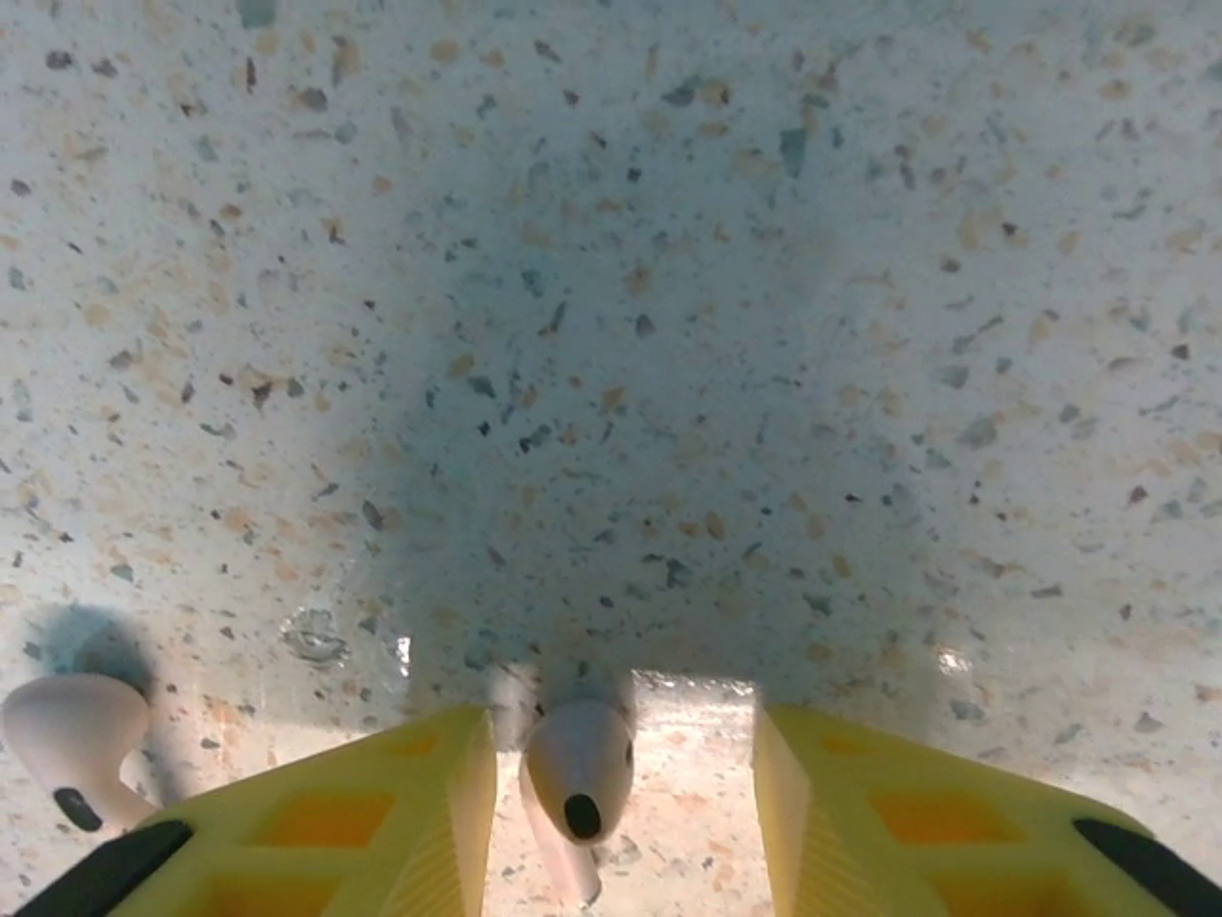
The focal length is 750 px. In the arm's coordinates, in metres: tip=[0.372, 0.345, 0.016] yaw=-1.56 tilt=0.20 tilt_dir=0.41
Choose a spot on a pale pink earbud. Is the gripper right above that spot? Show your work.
Pale pink earbud: at (579, 774)
Going straight down, the gripper lands at: (624, 744)
Offset right in the picture ≈ -0.004 m
Offset up in the picture ≈ 0.003 m
Picture right, in the arm's axes = (cos(yaw), sin(yaw)) = (cos(-1.56), sin(-1.56)) = (0.011, -1.000)
Picture up, in the arm's axes = (-sin(yaw), cos(yaw)) = (1.000, 0.011)
Move = offset right · picture right + offset up · picture up = -0.004 · (0.011, -1.000) + 0.003 · (1.000, 0.011) = (0.003, 0.004) m
New position = tip + move = (0.372, 0.345) + (0.003, 0.004) = (0.375, 0.349) m
Length of the move = √(0.003² + 0.004²) = 0.005 m
Lined up (within 0.02 m)? 0.005 < 0.02, so yes
